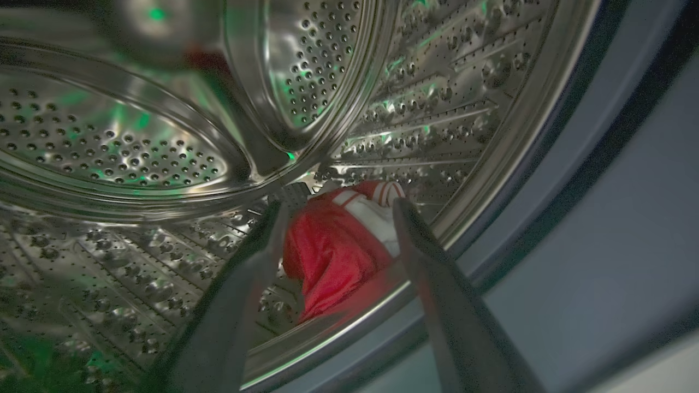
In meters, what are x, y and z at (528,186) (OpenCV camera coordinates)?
(0.095, -0.001, 0.140)

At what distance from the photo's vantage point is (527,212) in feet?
0.46

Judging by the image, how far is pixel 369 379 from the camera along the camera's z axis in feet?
0.55

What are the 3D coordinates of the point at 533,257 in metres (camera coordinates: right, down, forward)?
(0.094, 0.035, 0.135)

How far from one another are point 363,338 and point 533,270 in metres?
0.11

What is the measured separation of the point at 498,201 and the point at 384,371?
0.12 metres

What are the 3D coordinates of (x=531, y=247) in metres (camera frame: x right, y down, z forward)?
(0.094, 0.030, 0.137)

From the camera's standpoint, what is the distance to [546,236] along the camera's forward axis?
130mm

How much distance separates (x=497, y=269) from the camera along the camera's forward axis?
15.0cm

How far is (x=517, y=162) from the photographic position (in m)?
0.15

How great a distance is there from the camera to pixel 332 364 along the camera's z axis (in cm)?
17.6

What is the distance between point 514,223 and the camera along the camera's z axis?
0.477 ft

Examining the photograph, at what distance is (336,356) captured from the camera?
0.584ft

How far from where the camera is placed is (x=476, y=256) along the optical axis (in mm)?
159

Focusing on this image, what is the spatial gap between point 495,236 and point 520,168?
0.131 ft
